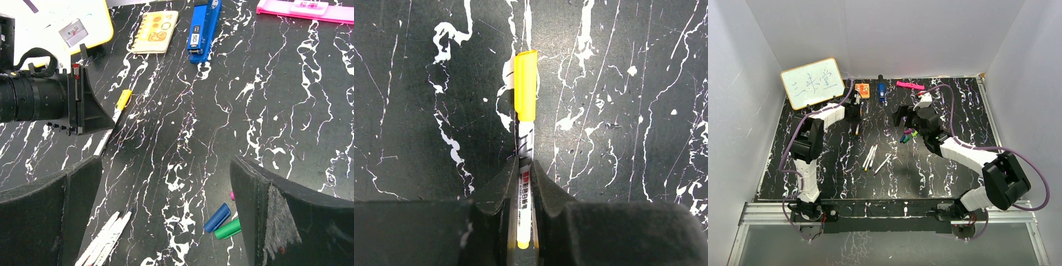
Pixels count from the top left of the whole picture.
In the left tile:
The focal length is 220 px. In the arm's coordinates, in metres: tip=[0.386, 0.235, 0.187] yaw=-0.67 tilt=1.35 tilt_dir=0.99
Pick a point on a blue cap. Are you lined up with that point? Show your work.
Blue cap: at (216, 216)
Going straight down, the gripper lands at: (214, 197)
Error right in the image: about 0.001 m
Error up in the image: about -0.024 m
Image right, in the arm's axes = (cos(yaw), sin(yaw)) = (cos(-0.67), sin(-0.67)) = (0.784, -0.621)
Image up, in the arm's axes = (-sin(yaw), cos(yaw)) = (0.621, 0.784)
Move = error right * image right + error up * image up = 0.001 * (0.784, -0.621) + (-0.024) * (0.621, 0.784) = (-0.014, -0.019) m
Goal = tip + move = (0.386, 0.235) + (-0.014, -0.019) = (0.372, 0.216) m
Length of the move = sqrt((-0.014)^2 + (-0.019)^2) = 0.024 m
Lined up (within 0.02 m)? 0.024 >= 0.02, so no
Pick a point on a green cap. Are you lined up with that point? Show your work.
Green cap: at (228, 228)
Going straight down, the gripper lands at: (214, 197)
Error right in the image: about 0.014 m
Error up in the image: about -0.039 m
Image right, in the arm's axes = (cos(yaw), sin(yaw)) = (cos(-0.67), sin(-0.67)) = (0.784, -0.621)
Image up, in the arm's axes = (-sin(yaw), cos(yaw)) = (0.621, 0.784)
Move = error right * image right + error up * image up = 0.014 * (0.784, -0.621) + (-0.039) * (0.621, 0.784) = (-0.013, -0.039) m
Goal = tip + move = (0.386, 0.235) + (-0.013, -0.039) = (0.373, 0.196) m
Length of the move = sqrt((-0.013)^2 + (-0.039)^2) = 0.041 m
Lined up (within 0.02 m)? 0.041 >= 0.02, so no
